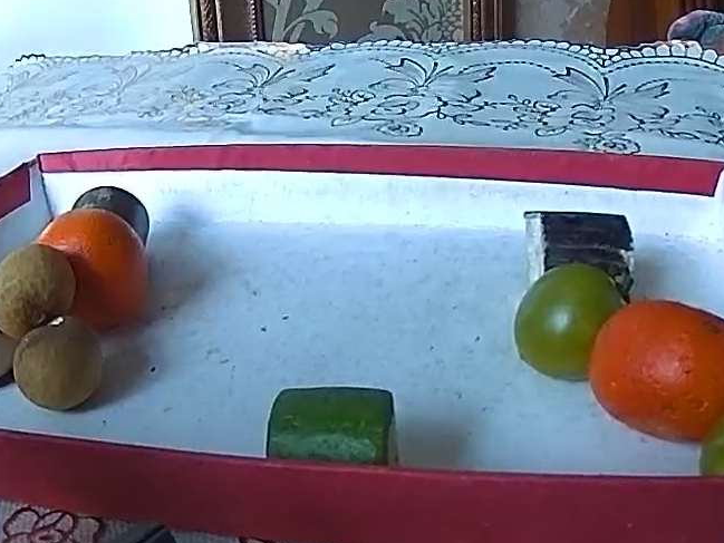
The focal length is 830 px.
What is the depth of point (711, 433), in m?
0.196
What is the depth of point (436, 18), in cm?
102.7
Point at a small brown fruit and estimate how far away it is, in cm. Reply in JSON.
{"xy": [32, 282], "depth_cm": 23.9}
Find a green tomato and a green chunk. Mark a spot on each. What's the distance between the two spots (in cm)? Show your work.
Green tomato: at (566, 308), depth ≈ 23.9 cm
Green chunk: at (318, 423), depth ≈ 18.6 cm
Gap in the image plane ≈ 6.9 cm
Depth gap = 23.9 − 18.6 = 5.3 cm
Total distance = √(gap in the image plane² + depth gap²) = √(6.9² + 5.3²) = 8.7 cm
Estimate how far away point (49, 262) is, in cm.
24.4
